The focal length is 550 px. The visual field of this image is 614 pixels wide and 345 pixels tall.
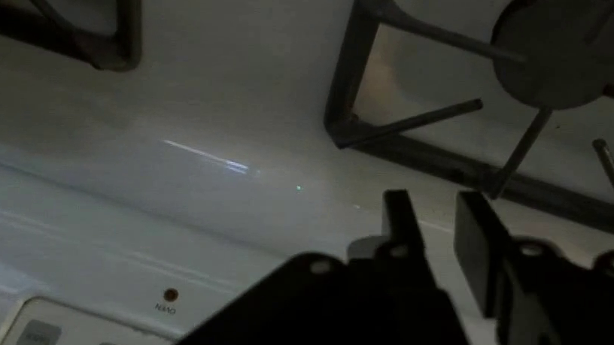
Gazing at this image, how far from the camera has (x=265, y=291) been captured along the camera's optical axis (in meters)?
0.113

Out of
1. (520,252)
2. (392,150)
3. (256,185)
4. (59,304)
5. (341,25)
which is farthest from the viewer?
(256,185)

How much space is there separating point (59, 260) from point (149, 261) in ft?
0.159

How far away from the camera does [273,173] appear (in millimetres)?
433

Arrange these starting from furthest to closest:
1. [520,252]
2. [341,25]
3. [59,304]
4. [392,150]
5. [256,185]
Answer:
[256,185], [392,150], [341,25], [59,304], [520,252]

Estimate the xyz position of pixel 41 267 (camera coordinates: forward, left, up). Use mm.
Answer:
(317, 148, -53)

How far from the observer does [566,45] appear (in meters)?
0.315

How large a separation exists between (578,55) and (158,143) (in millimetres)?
304

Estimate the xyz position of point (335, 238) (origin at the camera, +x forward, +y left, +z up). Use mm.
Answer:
(415, -22, -50)

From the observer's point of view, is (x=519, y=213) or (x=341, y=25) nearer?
(x=341, y=25)

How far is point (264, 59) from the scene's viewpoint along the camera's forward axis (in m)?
0.386

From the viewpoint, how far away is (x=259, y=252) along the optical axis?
33.8 centimetres

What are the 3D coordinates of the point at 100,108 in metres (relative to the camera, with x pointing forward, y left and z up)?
(0.437, 0.160, 0.050)

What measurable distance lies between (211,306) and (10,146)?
8.48 inches

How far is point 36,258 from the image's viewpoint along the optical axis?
1.045 ft

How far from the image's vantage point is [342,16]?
0.351 metres

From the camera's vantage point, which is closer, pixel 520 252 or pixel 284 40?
pixel 520 252

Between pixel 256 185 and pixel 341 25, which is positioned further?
pixel 256 185

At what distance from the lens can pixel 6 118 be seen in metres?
0.427

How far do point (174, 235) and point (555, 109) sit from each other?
0.816ft

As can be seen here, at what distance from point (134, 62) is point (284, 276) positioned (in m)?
0.332

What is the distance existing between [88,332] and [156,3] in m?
0.216

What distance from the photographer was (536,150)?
0.386 m
